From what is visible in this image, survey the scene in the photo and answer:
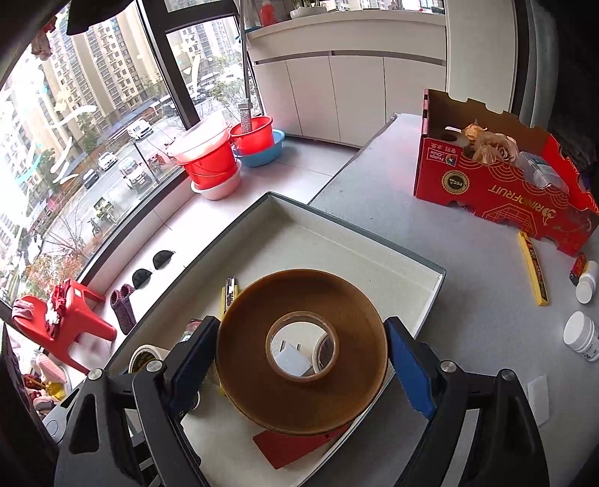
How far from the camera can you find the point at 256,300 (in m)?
0.11

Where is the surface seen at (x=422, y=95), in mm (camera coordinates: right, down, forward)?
(519, -693, 713)

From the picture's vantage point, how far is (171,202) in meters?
1.23

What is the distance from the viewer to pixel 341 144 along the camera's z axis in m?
1.25

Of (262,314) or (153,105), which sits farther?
(153,105)

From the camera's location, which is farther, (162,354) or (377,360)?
(162,354)

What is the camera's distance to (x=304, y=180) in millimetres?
1180

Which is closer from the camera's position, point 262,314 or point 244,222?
point 262,314

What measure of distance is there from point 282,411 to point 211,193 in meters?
1.28

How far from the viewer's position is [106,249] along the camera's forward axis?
96.6 cm

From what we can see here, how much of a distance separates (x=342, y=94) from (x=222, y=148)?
2.222 ft

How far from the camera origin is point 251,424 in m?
0.15

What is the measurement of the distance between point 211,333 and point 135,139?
146.5 cm

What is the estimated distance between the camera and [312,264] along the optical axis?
0.741 ft

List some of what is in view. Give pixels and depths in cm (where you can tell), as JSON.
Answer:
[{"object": "white roll", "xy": [144, 358]}, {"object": "yellow knife", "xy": [534, 274]}, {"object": "big brown tape roll", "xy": [352, 300], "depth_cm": 11.1}, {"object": "white slip", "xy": [539, 399]}, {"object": "red fruit carton", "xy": [502, 187]}]

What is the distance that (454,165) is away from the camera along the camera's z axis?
194 millimetres

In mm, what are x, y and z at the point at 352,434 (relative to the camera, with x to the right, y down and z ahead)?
(38, 134, 134)

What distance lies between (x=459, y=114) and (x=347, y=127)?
0.94 meters
